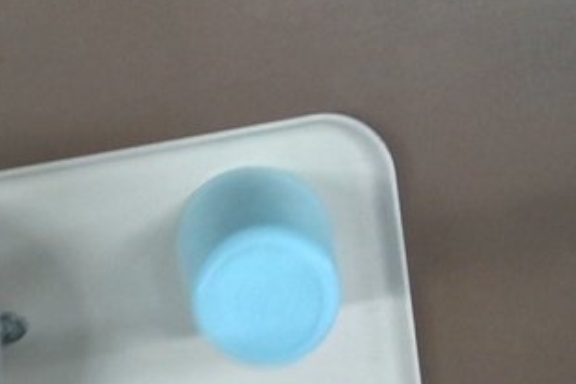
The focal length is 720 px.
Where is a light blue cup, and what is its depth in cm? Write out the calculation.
Location: (257, 228)
Opposite edges: (186, 277), (334, 255)
Apparent size = sqrt((334 - 186)^2 + (277 - 255)^2) = 150 px
Actual size: about 5.7 cm
Depth = focal length * actual size / apparent size = 720 * 5.7 / 150 = 27.4 cm
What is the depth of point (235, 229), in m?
0.271
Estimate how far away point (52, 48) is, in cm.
32.4
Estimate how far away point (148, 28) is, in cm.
32.6
